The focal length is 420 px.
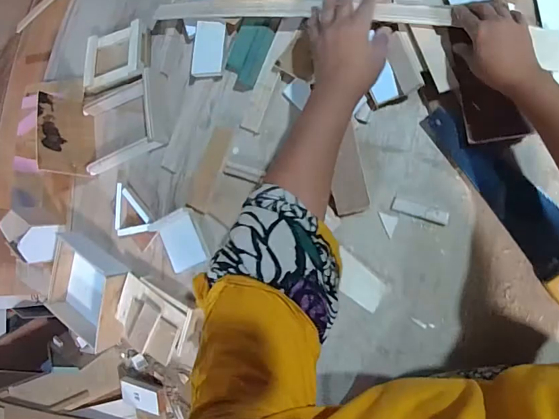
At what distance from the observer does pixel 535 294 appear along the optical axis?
47.1cm

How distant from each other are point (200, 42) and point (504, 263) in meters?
0.547

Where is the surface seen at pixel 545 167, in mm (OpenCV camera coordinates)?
(348, -53, 464)

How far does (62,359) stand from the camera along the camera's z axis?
1372 millimetres

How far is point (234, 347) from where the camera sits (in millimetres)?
294

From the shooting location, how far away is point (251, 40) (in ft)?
1.865

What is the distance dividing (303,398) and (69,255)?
0.566 metres

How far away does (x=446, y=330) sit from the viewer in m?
0.510

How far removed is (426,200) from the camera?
51.5 cm

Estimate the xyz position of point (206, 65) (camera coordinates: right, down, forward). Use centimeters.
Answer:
(-11.7, -21.1, 59.3)

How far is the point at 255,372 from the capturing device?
27.4 centimetres

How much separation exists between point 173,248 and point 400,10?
0.470 metres

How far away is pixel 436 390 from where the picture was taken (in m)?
0.324

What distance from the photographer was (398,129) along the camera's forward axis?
535mm

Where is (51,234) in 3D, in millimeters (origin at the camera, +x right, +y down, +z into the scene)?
(-439, 52, 699)
